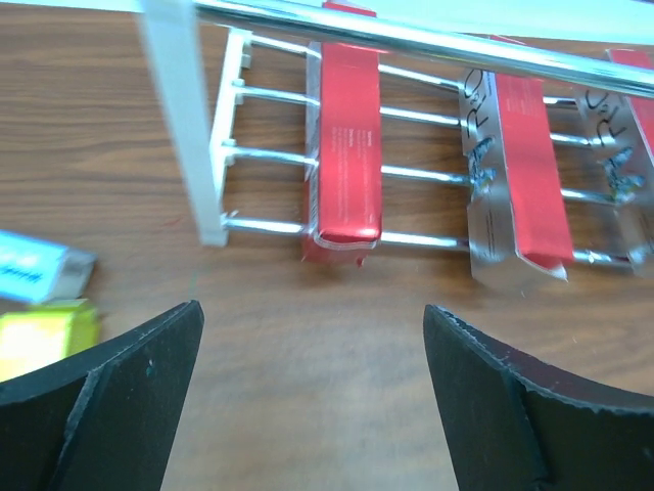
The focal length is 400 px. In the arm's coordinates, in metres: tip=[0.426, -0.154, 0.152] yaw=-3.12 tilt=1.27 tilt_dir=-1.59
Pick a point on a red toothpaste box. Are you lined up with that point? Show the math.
Red toothpaste box: at (343, 128)
Going straight down, the gripper lands at: (289, 366)
Offset right in the picture ≈ 0.023 m
Offset up in the picture ≈ 0.134 m
Picture right, in the arm's axes = (cos(yaw), sin(yaw)) = (cos(-3.12), sin(-3.12)) = (-1.000, -0.022)
Picture up, in the arm's axes = (-sin(yaw), cos(yaw)) = (0.022, -1.000)
Move = offset right × picture right + offset up × picture up = 0.023 × (-1.000, -0.022) + 0.134 × (0.022, -1.000) = (-0.020, -0.135) m
Target = tip + move = (0.426, -0.154) + (-0.020, -0.135) = (0.406, -0.289) m
Distance to move = √((-0.020)² + (-0.135)²) = 0.136 m
Lined up (within 0.02 m)? 0.136 ≥ 0.02, so no
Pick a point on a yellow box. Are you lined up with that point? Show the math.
Yellow box: at (53, 331)
Going straight down, the gripper lands at: (289, 366)
Offset right in the picture ≈ -0.133 m
Offset up in the picture ≈ 0.009 m
Picture right, in the arm's axes = (cos(yaw), sin(yaw)) = (cos(-3.12), sin(-3.12)) = (-1.000, -0.022)
Picture up, in the arm's axes = (-sin(yaw), cos(yaw)) = (0.022, -1.000)
Move = offset right × picture right + offset up × picture up = -0.133 × (-1.000, -0.022) + 0.009 × (0.022, -1.000) = (0.133, -0.006) m
Target = tip + move = (0.426, -0.154) + (0.133, -0.006) = (0.559, -0.160) m
Distance to move = √(0.133² + (-0.006)²) = 0.133 m
Lined up (within 0.02 m)? 0.133 ≥ 0.02, so no
